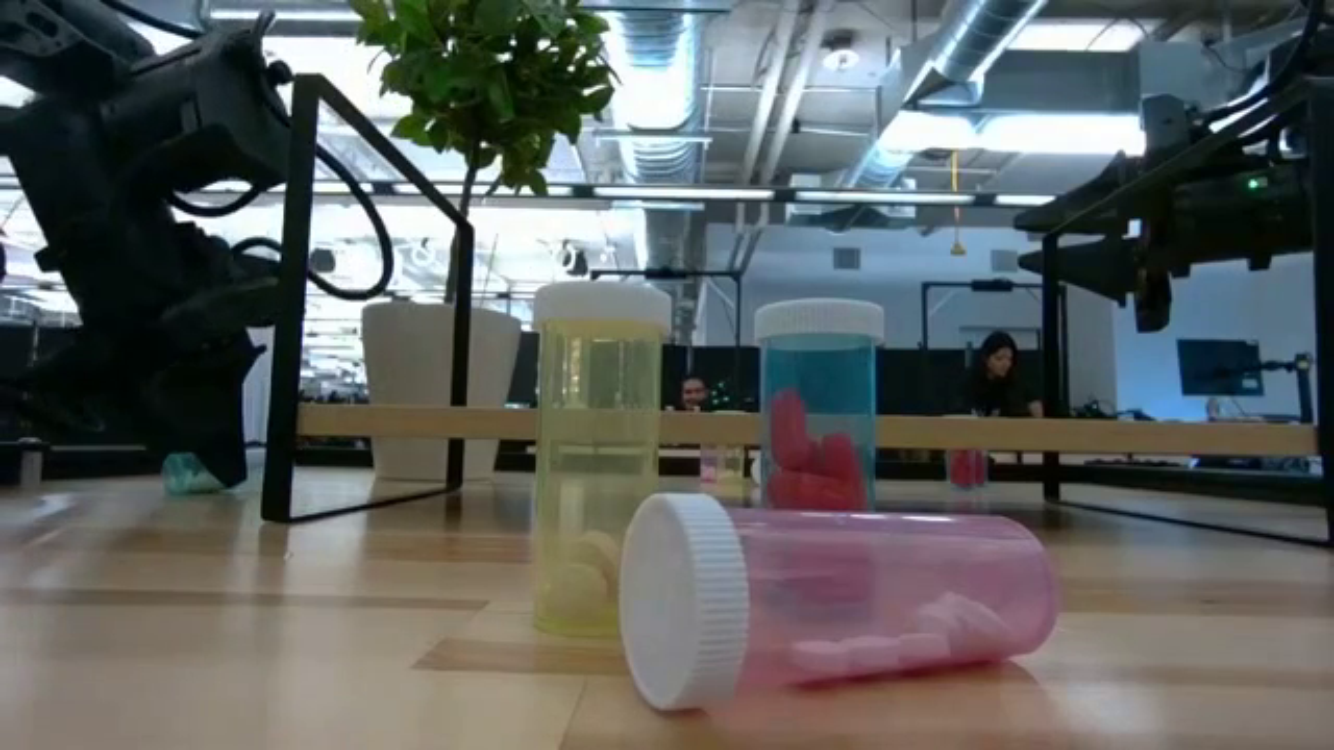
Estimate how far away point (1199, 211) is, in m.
0.435
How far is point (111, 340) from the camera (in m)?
0.372
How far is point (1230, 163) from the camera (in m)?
0.443
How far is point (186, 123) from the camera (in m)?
0.329
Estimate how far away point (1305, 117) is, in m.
0.417
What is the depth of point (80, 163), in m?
0.339
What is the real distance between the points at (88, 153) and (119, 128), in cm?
2.8
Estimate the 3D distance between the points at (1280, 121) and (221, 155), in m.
0.625
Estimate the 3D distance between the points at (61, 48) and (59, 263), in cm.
10.4
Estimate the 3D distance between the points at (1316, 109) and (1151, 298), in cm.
15.1
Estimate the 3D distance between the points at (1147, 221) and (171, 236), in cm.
60.4
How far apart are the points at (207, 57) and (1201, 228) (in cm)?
57.7
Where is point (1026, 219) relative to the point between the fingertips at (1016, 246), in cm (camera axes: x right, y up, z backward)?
-0.6, 1.5, 2.5
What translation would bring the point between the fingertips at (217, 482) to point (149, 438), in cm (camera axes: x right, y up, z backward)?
-2.8, 2.6, 1.5
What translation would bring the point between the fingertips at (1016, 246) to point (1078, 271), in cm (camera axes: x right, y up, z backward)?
4.2, -2.0, 0.9
